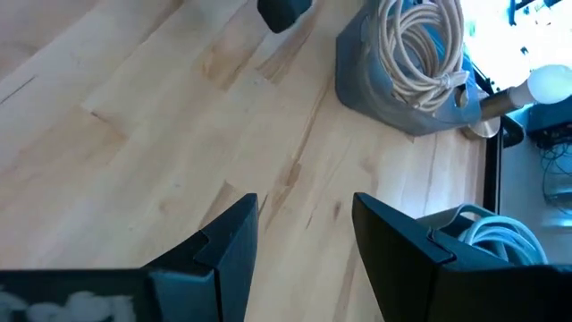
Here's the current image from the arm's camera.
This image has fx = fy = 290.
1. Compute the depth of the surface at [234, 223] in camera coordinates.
Estimated at 79 mm.
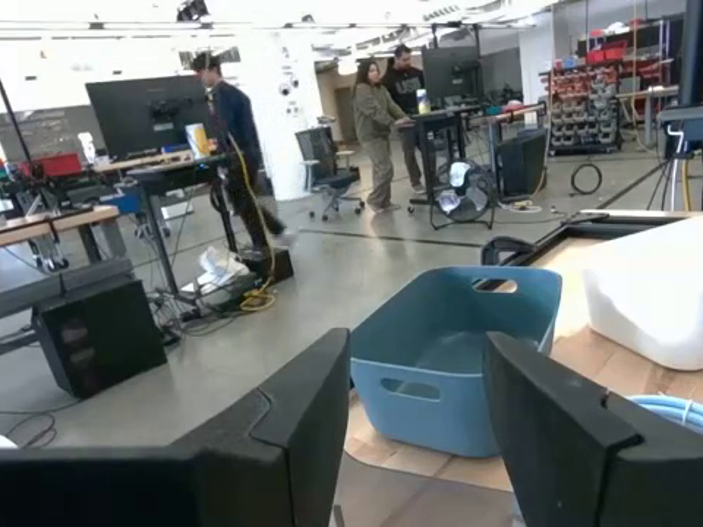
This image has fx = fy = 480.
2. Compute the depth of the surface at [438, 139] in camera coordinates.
Estimated at 4641 mm.
